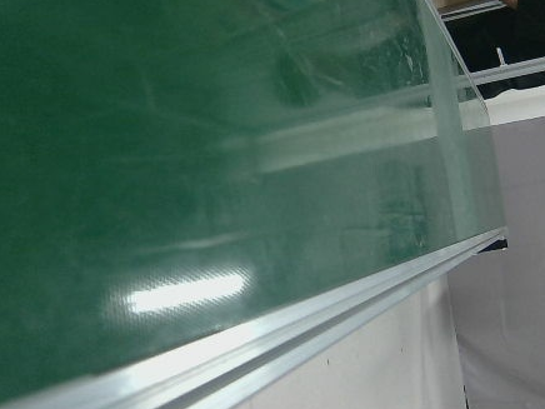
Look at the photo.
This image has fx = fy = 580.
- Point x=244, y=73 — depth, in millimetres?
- 168 mm
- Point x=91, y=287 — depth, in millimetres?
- 104 mm
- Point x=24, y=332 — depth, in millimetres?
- 91 mm
